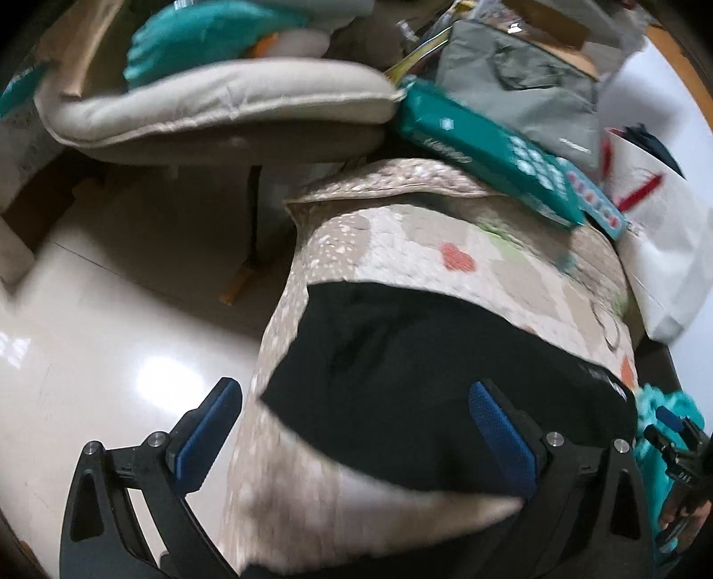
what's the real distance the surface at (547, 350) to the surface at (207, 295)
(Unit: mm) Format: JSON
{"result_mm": 602}
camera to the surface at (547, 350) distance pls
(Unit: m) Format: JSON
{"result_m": 0.241}
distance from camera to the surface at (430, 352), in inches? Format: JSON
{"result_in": 7.7}
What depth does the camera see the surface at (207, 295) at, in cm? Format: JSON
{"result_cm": 52.8}
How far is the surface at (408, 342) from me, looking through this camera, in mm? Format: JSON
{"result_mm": 196}
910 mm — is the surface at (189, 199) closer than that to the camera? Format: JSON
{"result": true}
